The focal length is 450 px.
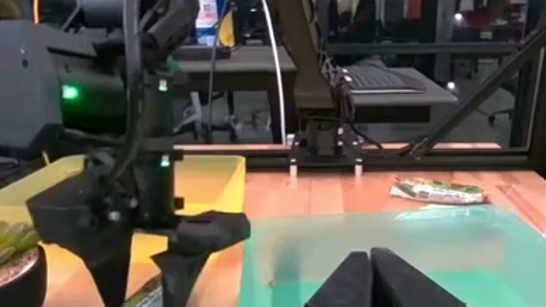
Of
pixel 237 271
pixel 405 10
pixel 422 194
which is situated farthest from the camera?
pixel 405 10

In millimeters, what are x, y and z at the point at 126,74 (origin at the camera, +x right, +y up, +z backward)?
(-96, 51, -317)

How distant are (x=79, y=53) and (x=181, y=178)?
0.36 m

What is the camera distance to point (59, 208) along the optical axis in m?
0.32

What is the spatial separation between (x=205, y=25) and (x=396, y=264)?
1306 mm

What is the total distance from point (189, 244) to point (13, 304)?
14.8cm

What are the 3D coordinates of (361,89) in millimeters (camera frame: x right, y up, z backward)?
(225, 160, -1137)

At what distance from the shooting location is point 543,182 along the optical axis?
0.67 metres

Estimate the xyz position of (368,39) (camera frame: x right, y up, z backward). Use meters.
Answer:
(0.691, 0.806, -3.258)

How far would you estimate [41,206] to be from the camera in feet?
1.05

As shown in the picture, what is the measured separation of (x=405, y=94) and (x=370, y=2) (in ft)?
7.70

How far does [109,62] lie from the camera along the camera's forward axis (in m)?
0.33

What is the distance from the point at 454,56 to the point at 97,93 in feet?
11.07

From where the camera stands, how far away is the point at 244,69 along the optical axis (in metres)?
1.08

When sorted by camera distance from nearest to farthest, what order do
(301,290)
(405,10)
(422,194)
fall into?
(301,290), (422,194), (405,10)

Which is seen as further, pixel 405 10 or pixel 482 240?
pixel 405 10

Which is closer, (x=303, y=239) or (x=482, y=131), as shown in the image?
(x=303, y=239)

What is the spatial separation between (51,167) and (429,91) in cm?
86.5

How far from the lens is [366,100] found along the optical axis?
106.0 centimetres

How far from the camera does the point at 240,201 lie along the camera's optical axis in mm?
605

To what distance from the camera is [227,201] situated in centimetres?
52.6

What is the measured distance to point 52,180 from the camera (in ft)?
2.01

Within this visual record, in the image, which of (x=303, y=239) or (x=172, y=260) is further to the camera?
(x=303, y=239)
